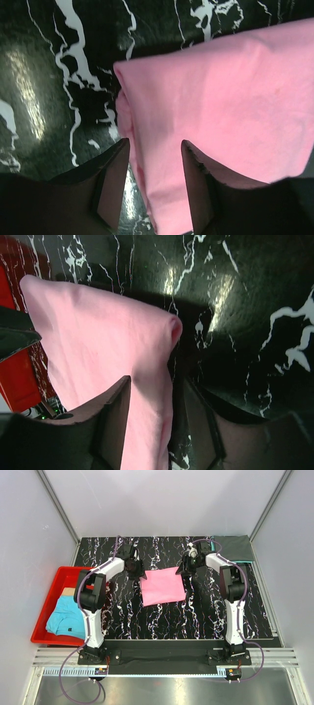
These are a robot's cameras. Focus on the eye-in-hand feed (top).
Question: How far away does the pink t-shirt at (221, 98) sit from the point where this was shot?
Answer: 0.162 m.

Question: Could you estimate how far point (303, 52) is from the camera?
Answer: 0.171 m.

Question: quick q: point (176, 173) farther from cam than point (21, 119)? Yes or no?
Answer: Yes.

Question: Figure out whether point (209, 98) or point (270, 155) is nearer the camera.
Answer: Point (209, 98).

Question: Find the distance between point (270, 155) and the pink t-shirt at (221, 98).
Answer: 0.115 m.

